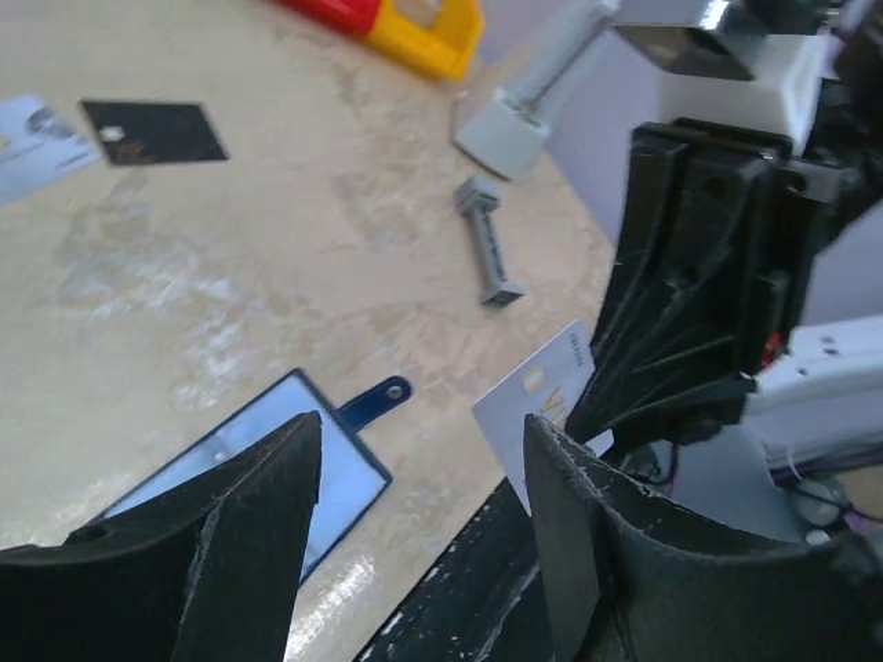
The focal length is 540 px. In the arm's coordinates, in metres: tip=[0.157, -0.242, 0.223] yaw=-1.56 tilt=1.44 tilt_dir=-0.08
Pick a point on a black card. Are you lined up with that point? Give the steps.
Black card: at (140, 134)
Going straight down, the gripper lands at: (212, 549)
Error right in the image ≈ -0.110 m
Error up in the image ≈ 0.260 m
Image right, in the arm's axes = (cos(yaw), sin(yaw)) = (cos(-1.56), sin(-1.56)) = (0.011, -1.000)
Image up, in the arm's axes = (-sin(yaw), cos(yaw)) = (1.000, 0.011)
Move = error right × image right + error up × image up = -0.110 × (0.011, -1.000) + 0.260 × (1.000, 0.011) = (0.259, 0.113) m
Target = tip + move = (0.157, -0.242) + (0.259, 0.113) = (0.416, -0.129) m
Distance to move = √(0.259² + 0.113²) = 0.283 m
Lined up (within 0.02 m)? 0.283 ≥ 0.02, so no
